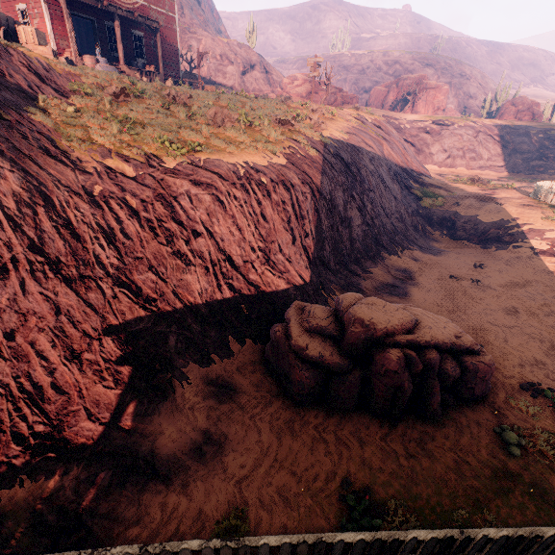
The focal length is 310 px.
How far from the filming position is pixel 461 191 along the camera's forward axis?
22.7m

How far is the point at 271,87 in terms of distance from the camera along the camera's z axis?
147 feet

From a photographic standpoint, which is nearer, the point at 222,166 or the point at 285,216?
the point at 222,166

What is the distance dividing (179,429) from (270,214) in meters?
6.81

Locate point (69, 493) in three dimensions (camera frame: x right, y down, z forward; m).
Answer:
(-3.52, 3.67, 5.04)

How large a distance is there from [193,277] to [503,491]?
8096mm

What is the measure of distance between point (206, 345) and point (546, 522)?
7.48 meters

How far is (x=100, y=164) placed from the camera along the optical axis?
8.31 metres

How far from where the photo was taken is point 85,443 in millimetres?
5653

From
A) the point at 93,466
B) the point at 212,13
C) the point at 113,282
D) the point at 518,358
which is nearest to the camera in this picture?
the point at 93,466

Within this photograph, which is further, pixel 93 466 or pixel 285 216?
pixel 285 216

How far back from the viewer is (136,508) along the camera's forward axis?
196 inches

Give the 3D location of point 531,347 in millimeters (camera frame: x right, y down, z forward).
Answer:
(7976, 2220, 9762)

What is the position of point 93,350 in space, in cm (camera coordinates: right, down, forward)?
(-395, 158, 650)

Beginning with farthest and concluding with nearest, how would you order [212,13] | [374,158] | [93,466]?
1. [212,13]
2. [374,158]
3. [93,466]

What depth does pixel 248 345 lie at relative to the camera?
858cm

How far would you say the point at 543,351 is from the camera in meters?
9.62

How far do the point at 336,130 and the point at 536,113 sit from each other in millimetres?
40170

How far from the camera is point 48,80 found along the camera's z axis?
37.6 feet

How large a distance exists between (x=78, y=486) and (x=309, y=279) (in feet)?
27.2

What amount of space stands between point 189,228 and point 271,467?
20.3ft

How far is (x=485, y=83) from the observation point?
209 feet
